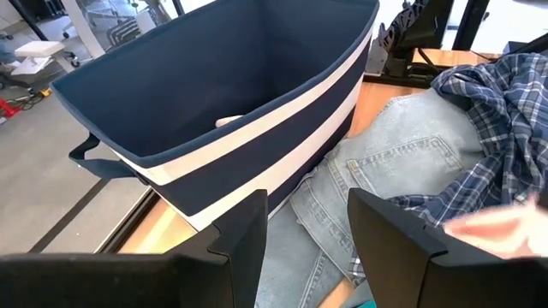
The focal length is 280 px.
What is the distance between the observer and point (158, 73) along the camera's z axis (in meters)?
0.452

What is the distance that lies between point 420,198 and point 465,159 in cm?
11.4

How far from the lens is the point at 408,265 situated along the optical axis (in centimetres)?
6.3

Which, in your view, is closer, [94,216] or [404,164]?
[404,164]

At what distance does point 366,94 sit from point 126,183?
5.819ft

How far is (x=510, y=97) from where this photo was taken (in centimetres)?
40.8

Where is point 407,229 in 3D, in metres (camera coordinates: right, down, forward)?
(0.033, 0.018, 0.069)

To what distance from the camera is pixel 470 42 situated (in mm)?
1367

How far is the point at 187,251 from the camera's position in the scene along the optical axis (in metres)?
0.062

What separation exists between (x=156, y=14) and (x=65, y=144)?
5.231ft

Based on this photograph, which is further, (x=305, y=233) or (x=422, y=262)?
(x=305, y=233)

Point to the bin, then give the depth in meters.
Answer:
(214, 110), 0.548 meters

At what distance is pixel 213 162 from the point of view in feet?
0.899

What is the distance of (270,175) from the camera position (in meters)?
0.369

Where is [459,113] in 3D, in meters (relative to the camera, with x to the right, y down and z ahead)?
(0.296, -0.070, 0.444)

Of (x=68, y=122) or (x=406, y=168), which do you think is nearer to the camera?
(x=406, y=168)

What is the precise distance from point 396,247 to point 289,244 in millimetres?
393

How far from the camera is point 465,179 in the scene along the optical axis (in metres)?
0.369
